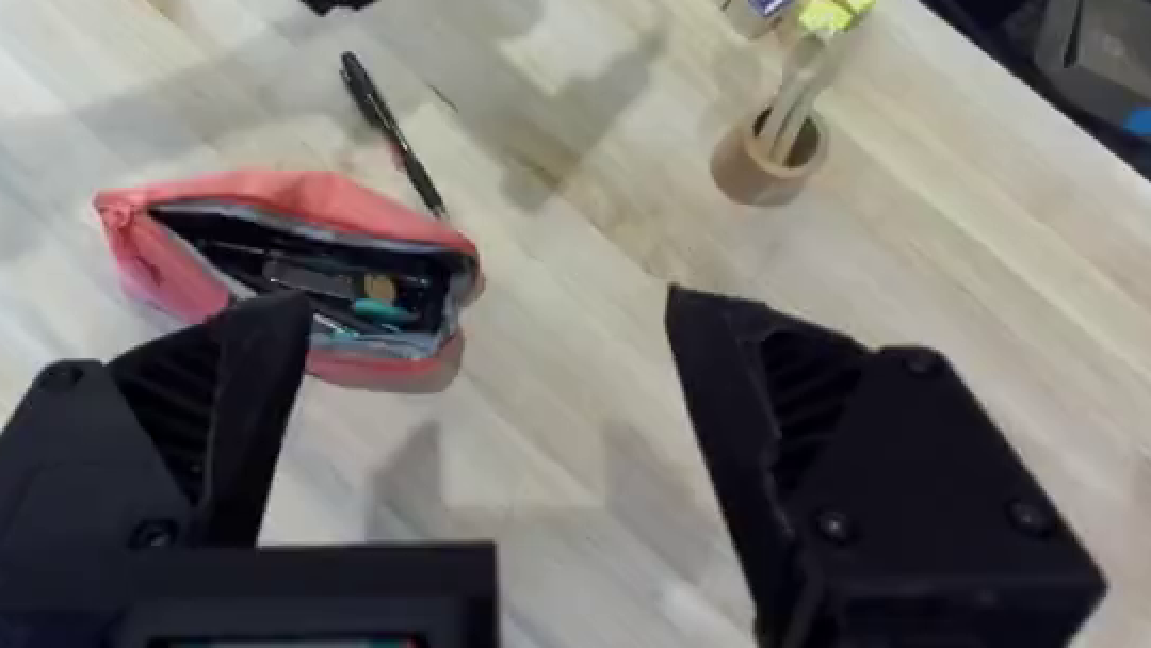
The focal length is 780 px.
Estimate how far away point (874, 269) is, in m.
0.546
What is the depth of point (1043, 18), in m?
1.565
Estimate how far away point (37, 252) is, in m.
0.502
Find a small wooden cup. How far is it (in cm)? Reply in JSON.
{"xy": [762, 182], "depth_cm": 51.1}
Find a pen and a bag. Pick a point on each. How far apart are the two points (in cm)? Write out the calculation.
Pen: at (363, 90), depth ≈ 54.0 cm
Bag: at (231, 235), depth ≈ 45.1 cm
Offset across the image ≈ 12.0 cm
Depth offset = 54.0 - 45.1 = 8.9 cm
Total distance = √(offset across the image² + depth offset²) = √(12.0² + 8.9²) = 14.9 cm
